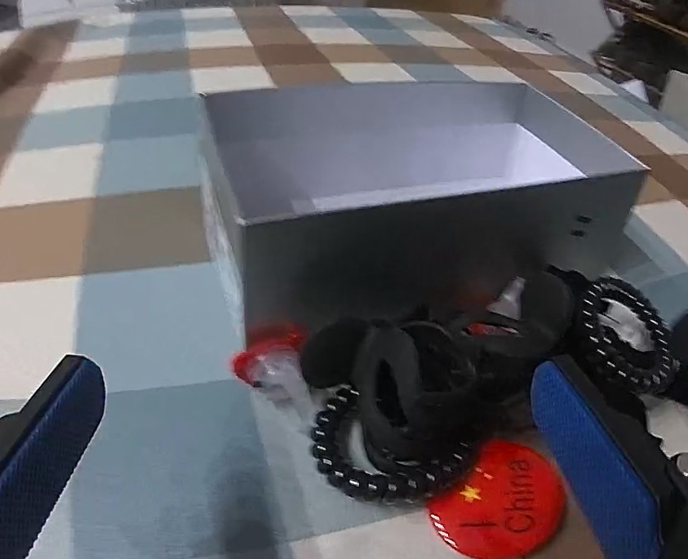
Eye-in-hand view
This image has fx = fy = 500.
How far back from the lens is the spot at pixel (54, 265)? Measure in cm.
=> 20.1 centimeters
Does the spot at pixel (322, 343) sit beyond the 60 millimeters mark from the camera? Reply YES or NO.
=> YES
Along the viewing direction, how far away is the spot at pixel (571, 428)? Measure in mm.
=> 93 millimeters
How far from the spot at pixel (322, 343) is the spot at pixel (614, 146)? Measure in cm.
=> 16.5 centimeters
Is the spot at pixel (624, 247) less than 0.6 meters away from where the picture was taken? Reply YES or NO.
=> YES
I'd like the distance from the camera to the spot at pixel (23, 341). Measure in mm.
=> 168 millimeters
